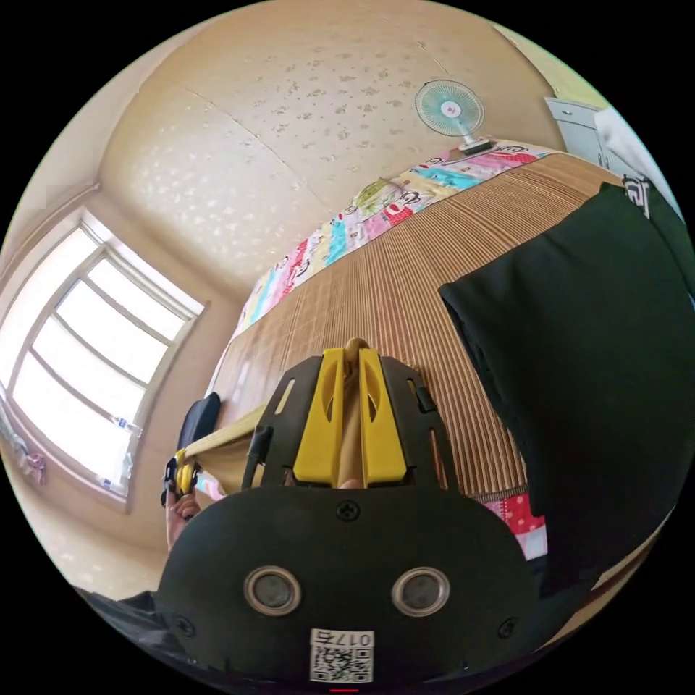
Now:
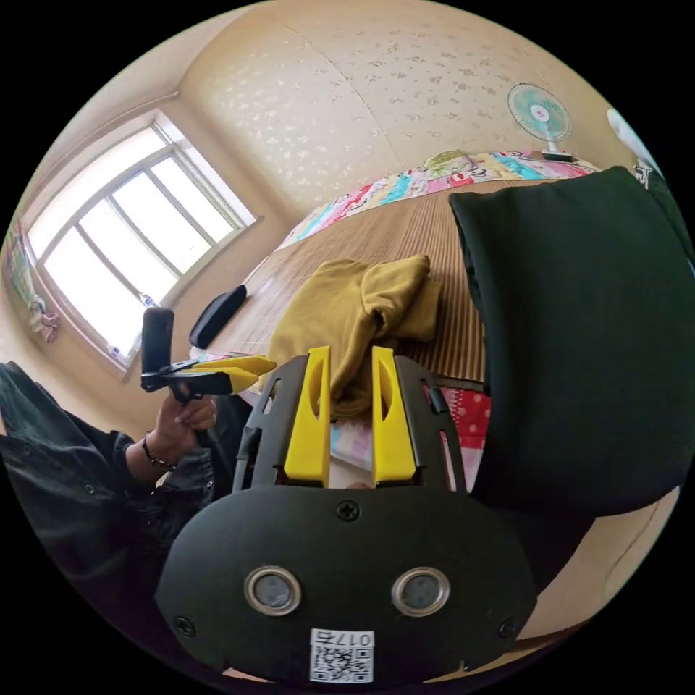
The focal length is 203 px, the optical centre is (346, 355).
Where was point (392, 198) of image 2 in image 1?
[336, 254]
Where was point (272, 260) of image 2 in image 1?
[235, 348]
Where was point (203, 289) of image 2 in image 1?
[173, 395]
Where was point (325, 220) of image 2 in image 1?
[273, 293]
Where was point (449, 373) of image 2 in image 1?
[493, 487]
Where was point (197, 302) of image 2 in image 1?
[172, 410]
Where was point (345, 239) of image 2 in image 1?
[306, 319]
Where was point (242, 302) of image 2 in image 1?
[220, 409]
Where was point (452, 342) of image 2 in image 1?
[486, 452]
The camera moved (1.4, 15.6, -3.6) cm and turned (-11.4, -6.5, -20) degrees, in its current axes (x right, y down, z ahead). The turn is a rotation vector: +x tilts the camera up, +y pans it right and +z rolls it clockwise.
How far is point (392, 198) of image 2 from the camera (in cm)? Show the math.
In image 1: (336, 254)
Lens distortion: too large to triangulate
Estimated depth ≈ 80.1 cm
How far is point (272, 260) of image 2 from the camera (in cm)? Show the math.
In image 1: (235, 348)
Lens distortion: too large to triangulate
Estimated depth ≈ 116.5 cm
